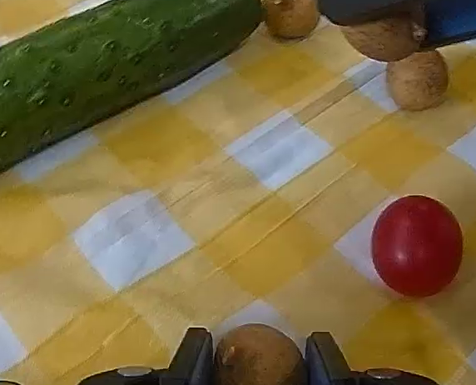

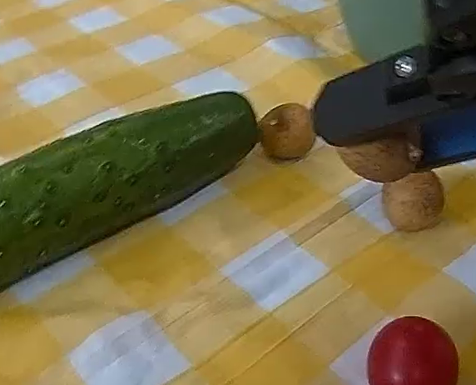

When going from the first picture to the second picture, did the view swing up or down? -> Up
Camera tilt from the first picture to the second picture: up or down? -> Up
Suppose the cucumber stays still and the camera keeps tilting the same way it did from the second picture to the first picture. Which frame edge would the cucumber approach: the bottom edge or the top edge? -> The top edge
